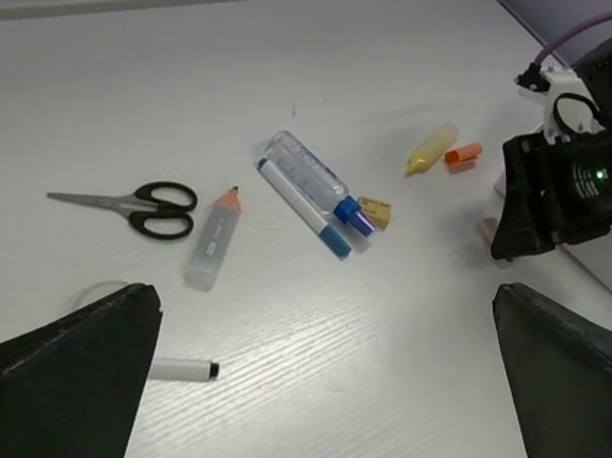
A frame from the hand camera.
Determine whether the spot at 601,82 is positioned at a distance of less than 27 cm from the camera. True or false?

false

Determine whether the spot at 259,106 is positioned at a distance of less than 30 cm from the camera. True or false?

false

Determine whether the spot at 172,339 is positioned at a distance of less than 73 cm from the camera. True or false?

true

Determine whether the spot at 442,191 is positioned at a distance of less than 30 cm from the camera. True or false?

false

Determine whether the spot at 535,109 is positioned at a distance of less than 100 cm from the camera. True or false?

true

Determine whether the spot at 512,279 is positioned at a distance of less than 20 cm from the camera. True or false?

false

